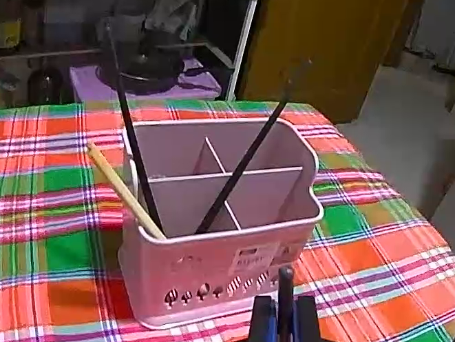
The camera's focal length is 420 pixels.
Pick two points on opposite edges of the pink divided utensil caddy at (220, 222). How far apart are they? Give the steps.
Physical span ~ 17.2 cm
Edges: (218, 119), (222, 315)
Apparent span = sqrt((222 - 218)**2 + (315 - 119)**2) = 196 px
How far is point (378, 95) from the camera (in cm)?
285.9
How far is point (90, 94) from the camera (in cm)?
130.4
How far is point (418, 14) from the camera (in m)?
3.335
